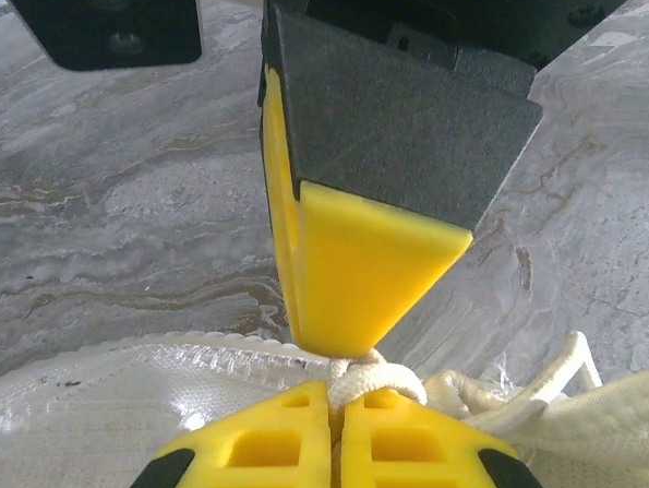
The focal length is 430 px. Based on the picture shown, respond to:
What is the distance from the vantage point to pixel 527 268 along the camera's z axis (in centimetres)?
19.6

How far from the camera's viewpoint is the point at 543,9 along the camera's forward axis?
0.085 metres

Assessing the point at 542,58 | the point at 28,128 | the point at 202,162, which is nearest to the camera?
the point at 542,58

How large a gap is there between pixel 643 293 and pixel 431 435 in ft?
0.552

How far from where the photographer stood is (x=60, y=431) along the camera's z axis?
13.7cm

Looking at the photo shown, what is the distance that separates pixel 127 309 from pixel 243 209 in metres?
0.076

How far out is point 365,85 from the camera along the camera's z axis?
0.080 m

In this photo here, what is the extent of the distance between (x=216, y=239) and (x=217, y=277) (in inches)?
0.94

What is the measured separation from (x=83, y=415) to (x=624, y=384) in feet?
0.497

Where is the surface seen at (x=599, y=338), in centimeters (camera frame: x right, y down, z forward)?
(11.3, 3.9, 17.2)

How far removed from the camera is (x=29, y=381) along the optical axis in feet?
0.480

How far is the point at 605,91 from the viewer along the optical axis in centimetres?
27.7

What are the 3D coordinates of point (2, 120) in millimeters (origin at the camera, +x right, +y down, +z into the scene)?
(-225, -86, 299)

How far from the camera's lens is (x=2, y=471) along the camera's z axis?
131 millimetres

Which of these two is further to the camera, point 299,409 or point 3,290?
point 3,290

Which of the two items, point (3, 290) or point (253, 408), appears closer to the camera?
point (253, 408)

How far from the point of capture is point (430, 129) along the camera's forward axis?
0.081 m

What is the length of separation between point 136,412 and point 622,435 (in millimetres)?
133

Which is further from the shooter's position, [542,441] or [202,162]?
[202,162]

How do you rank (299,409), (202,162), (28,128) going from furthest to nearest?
(28,128) → (202,162) → (299,409)

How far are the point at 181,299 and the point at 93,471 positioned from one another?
0.080m

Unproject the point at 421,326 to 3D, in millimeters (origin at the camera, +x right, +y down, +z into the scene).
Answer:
(41, 35, 181)

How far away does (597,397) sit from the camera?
0.274ft
